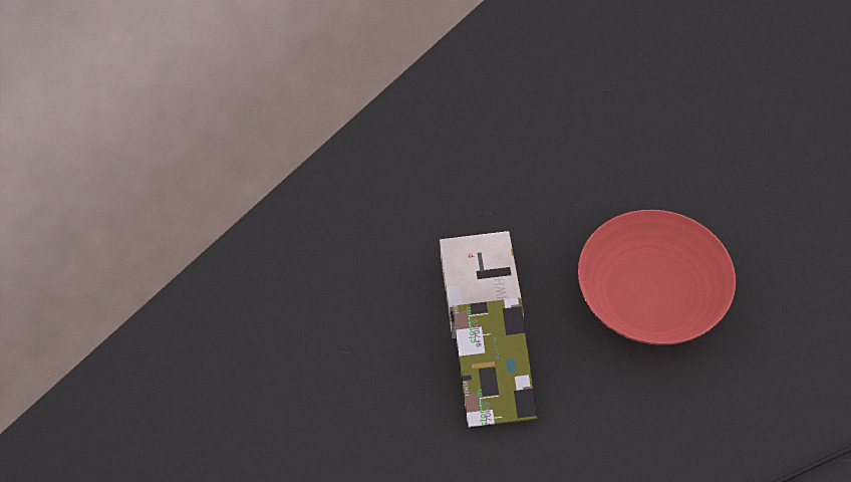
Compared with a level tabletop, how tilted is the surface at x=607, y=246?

46°

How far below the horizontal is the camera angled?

57°

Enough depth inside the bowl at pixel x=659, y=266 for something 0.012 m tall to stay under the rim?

yep

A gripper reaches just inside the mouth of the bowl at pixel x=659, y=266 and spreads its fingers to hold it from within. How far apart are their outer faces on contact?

0.105 m

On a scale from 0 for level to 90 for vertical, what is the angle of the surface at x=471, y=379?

20°

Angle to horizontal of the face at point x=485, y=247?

0°

